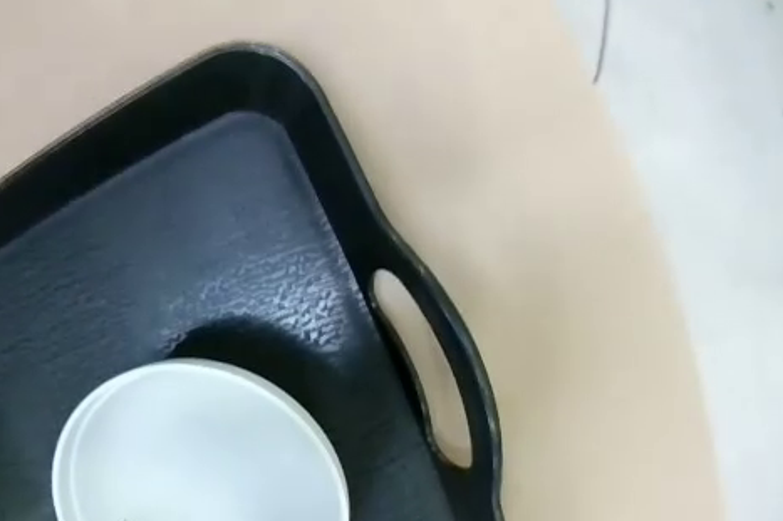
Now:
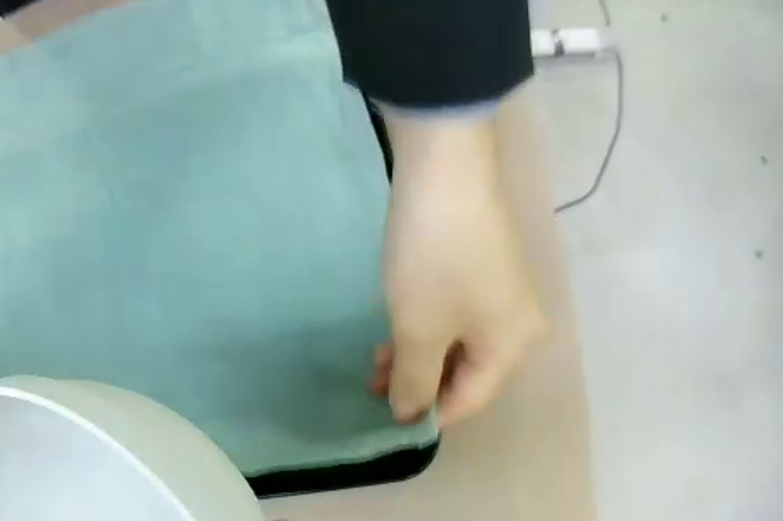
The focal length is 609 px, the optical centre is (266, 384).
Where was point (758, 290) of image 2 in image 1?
out of view
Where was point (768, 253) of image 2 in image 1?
out of view
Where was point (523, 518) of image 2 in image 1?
out of view
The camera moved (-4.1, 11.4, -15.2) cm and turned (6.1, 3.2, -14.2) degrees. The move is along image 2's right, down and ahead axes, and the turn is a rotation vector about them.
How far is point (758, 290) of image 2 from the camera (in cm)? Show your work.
In image 1: out of view, so can't triangulate
Depth ~ 106.6 cm
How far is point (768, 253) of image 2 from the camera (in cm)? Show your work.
In image 1: out of view, so can't triangulate
Depth ~ 104.7 cm
